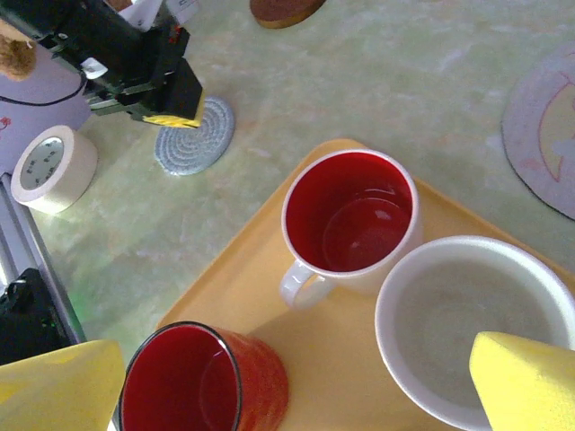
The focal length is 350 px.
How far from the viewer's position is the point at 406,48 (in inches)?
13.42

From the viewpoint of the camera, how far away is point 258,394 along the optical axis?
21.2cm

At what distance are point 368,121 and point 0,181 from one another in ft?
1.91

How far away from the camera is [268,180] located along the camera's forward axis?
1.146ft

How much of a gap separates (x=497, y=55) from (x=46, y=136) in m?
0.55

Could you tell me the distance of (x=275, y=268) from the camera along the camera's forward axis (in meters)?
0.31

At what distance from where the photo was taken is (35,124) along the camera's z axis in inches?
21.21

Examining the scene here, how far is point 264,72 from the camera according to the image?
0.41m

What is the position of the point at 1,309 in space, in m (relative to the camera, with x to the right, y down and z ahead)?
(-0.343, 0.111, 0.412)

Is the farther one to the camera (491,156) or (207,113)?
(207,113)

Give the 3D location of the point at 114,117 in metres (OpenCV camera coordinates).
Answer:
(-0.250, -0.141, 0.494)

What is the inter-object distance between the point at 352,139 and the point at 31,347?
38.0 centimetres

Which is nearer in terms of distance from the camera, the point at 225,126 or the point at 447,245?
the point at 447,245

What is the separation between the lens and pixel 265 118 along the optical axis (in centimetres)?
38.1

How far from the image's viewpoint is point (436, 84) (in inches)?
12.36

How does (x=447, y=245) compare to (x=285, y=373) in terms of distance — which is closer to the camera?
(x=447, y=245)

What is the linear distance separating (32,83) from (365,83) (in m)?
0.48

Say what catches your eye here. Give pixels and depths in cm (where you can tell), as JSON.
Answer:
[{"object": "brown coaster", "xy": [286, 10]}, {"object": "blue-grey woven coaster", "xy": [193, 136], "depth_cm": 40.8}, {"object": "plain white cup", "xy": [476, 328]}, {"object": "red cup", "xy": [193, 382], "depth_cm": 27.8}, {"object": "tape roll", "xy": [49, 165]}]
